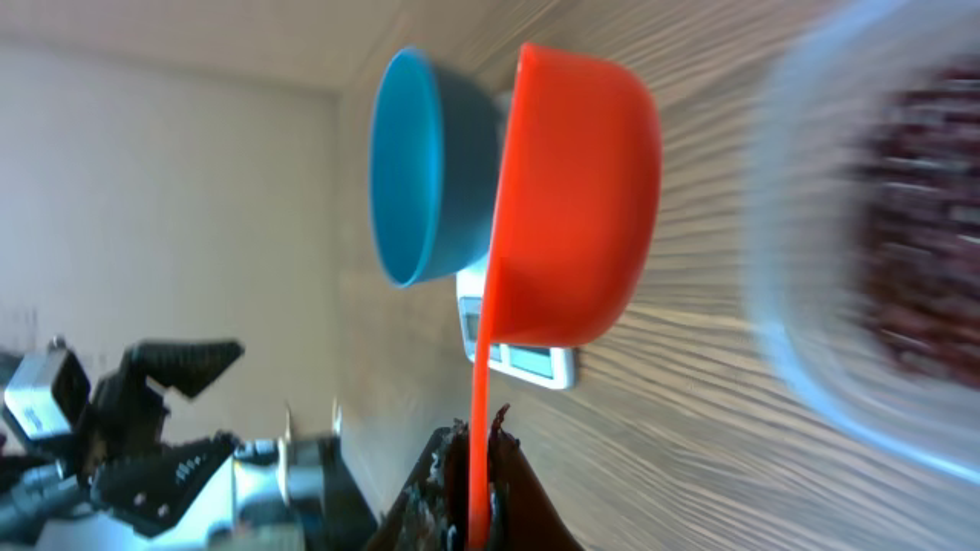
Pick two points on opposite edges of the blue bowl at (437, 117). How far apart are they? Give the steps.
Real size ≈ 13.2 cm
Edges: (428, 279), (439, 68)
Size in the image = √((439 - 428)² + (279 - 68)²) = 211 px
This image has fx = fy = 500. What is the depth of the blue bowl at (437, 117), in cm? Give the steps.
Distance = focal length × real size / size in the image = 500 × 13.2 / 211 = 31.3 cm
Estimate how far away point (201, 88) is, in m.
0.950
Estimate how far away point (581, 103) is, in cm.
9.6
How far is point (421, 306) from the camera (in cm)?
62.4
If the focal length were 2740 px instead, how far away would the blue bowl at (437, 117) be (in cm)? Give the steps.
Distance = focal length × real size / size in the image = 2740 × 13.2 / 211 = 171.4 cm
